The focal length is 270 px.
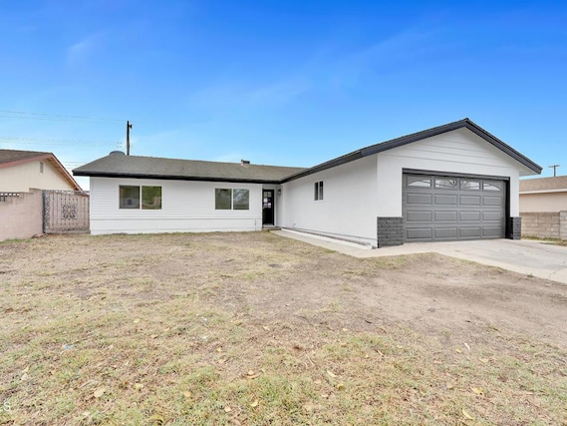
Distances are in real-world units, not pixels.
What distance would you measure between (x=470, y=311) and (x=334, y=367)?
2.41 m

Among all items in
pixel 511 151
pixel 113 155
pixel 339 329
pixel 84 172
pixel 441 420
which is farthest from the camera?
pixel 113 155

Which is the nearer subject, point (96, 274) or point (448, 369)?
point (448, 369)

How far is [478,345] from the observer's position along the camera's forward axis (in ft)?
8.50

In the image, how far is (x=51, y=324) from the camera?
299 cm

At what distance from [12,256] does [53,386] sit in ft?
24.0

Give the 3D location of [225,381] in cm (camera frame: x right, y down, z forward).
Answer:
(-43, 126, 201)

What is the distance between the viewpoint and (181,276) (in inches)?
202

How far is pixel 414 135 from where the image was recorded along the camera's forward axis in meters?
8.33

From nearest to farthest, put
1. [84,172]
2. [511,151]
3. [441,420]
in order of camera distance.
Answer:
[441,420] → [511,151] → [84,172]

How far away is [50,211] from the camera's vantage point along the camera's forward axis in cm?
1281

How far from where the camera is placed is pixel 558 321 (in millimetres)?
3154

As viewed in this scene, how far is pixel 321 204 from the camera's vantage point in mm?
11837

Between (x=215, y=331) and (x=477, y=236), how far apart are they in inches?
419

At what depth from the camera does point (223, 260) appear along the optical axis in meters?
6.67

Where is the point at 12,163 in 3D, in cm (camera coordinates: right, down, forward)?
(-1332, -245, 1339)

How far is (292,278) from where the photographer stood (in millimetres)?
5021

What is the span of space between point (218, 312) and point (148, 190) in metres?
11.7

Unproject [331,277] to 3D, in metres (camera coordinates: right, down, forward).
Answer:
(0.92, 1.25, 5.14)

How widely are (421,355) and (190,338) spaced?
2.18m

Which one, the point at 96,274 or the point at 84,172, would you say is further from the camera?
the point at 84,172

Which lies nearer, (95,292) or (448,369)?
(448,369)

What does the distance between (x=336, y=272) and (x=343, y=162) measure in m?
4.87
